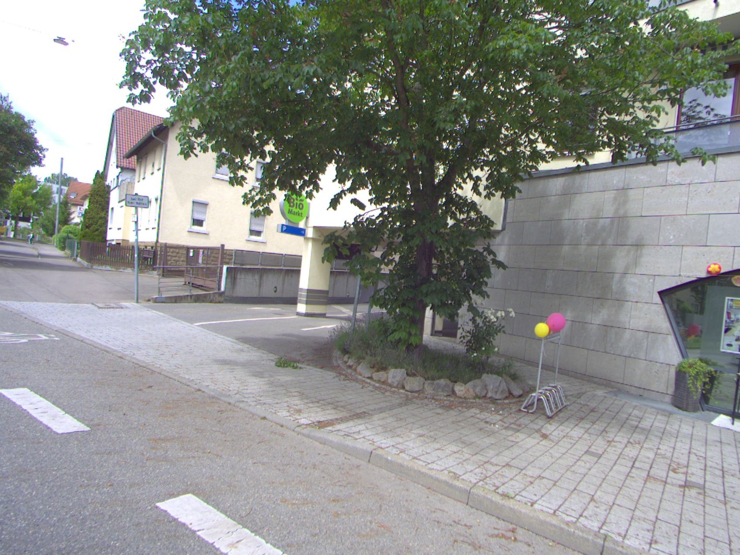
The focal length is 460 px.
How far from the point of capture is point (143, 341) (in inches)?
333

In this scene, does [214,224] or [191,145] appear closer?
[191,145]

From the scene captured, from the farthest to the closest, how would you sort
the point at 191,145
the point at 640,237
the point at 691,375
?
the point at 640,237
the point at 691,375
the point at 191,145

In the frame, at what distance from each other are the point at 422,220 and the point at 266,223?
885 inches

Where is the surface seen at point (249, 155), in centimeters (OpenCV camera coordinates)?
(-173, -169, 678)

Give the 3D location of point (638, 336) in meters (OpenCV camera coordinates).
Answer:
(4.97, 1.05, 8.10)

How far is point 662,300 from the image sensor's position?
7908mm

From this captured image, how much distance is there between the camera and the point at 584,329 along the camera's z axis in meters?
8.95

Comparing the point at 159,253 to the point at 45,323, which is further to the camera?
the point at 159,253

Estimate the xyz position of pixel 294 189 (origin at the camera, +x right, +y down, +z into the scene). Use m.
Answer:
(-1.12, -1.26, 6.94)

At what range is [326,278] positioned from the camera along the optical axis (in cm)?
1606

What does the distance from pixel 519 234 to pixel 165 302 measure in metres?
10.3

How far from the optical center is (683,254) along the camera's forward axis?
7658 millimetres

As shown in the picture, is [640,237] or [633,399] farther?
[640,237]

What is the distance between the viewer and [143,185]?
30490 mm

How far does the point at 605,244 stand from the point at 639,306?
1.33 meters

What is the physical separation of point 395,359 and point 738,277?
5724 millimetres

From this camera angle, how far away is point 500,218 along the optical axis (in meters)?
11.0

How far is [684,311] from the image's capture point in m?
7.69

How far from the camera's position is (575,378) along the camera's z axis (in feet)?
29.2

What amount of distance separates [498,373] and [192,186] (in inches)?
895

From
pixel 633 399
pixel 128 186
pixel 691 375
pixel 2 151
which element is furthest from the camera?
pixel 128 186

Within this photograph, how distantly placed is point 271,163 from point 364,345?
3528 millimetres
